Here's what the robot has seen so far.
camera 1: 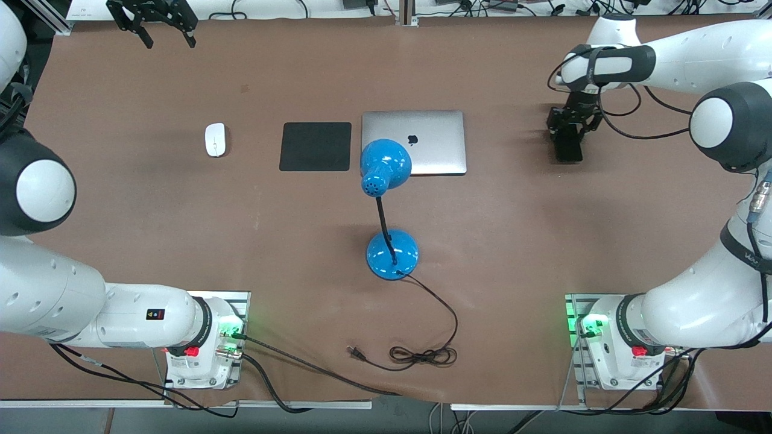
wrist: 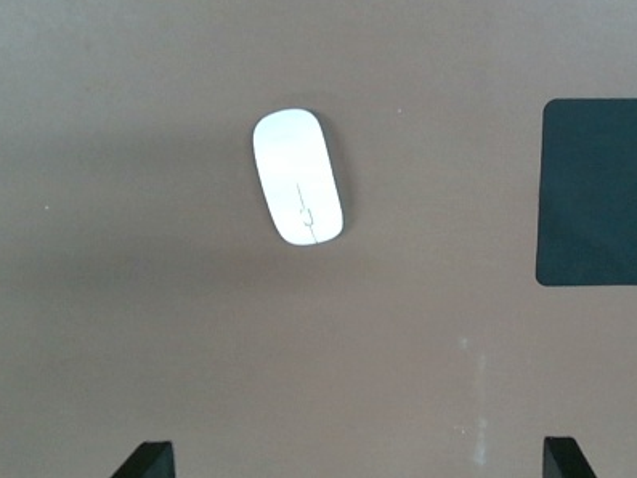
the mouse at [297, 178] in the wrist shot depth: 508 mm
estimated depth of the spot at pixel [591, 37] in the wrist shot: 461 mm
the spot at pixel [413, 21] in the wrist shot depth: 474 mm
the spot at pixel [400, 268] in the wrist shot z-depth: 540 mm
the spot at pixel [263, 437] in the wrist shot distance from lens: 609 mm
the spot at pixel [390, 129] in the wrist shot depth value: 503 mm
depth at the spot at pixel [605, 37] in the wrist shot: 459 mm
